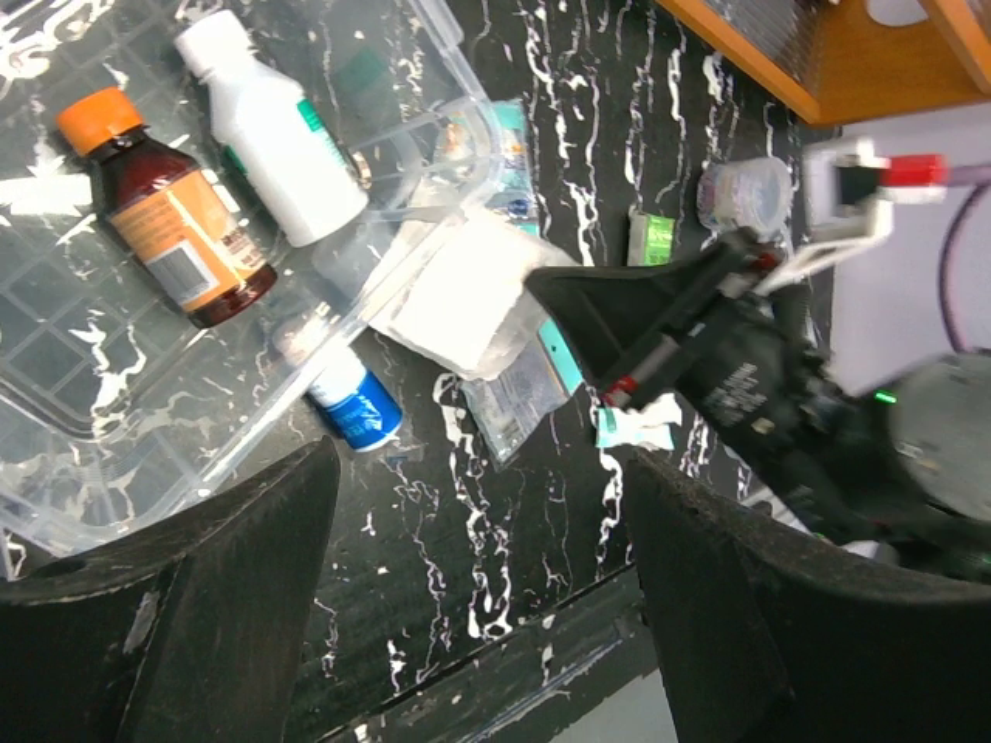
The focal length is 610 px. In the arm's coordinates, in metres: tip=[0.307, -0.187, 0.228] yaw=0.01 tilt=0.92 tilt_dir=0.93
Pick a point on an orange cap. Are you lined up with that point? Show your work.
Orange cap: at (104, 115)
Where the gripper would land if it went straight down: (231, 352)
Offset right in the picture ≈ -0.051 m
Offset up in the picture ≈ 0.103 m
Picture right, in the arm's axes = (cos(yaw), sin(yaw)) = (cos(0.01), sin(0.01)) = (1.000, 0.010)
Picture up, in the arm's axes = (-sin(yaw), cos(yaw)) = (-0.010, 1.000)
Move = offset right × picture right + offset up × picture up = -0.051 × (1.000, 0.010) + 0.103 × (-0.010, 1.000) = (-0.052, 0.102) m
Target = tip + move = (0.307, -0.187) + (-0.052, 0.102) = (0.255, -0.085) m
Distance to move = √((-0.052)² + 0.102²) = 0.114 m
Lined up (within 0.02 m)? 0.114 ≥ 0.02, so no
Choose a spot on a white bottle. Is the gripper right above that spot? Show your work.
White bottle: at (273, 132)
Where the gripper would land if it went straight down: (231, 352)
Offset right in the picture ≈ 0.012 m
Offset up in the picture ≈ 0.102 m
Picture right, in the arm's axes = (cos(yaw), sin(yaw)) = (cos(0.01), sin(0.01)) = (1.000, 0.010)
Picture up, in the arm's axes = (-sin(yaw), cos(yaw)) = (-0.010, 1.000)
Move = offset right × picture right + offset up × picture up = 0.012 × (1.000, 0.010) + 0.102 × (-0.010, 1.000) = (0.011, 0.102) m
Target = tip + move = (0.307, -0.187) + (0.011, 0.102) = (0.318, -0.085) m
Distance to move = √(0.011² + 0.102²) = 0.103 m
Lined up (within 0.02 m)? 0.103 ≥ 0.02, so no
